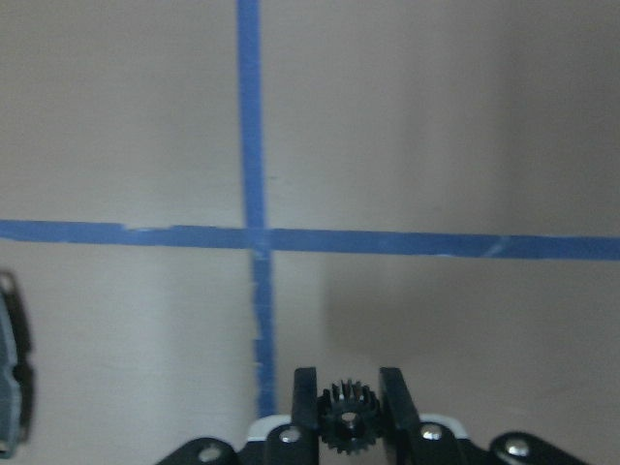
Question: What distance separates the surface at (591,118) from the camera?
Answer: around 18.4 cm

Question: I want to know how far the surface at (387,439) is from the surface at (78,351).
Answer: around 15.8 cm

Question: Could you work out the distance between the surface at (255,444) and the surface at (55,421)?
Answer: around 16.1 cm

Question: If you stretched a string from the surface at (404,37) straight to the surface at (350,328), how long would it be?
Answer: around 12.9 cm

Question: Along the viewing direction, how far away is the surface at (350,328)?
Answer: around 20.4 cm

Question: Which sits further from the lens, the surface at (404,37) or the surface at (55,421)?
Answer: the surface at (55,421)

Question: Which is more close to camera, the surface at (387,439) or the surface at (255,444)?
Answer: the surface at (255,444)

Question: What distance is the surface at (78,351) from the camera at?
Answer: around 21.9 cm

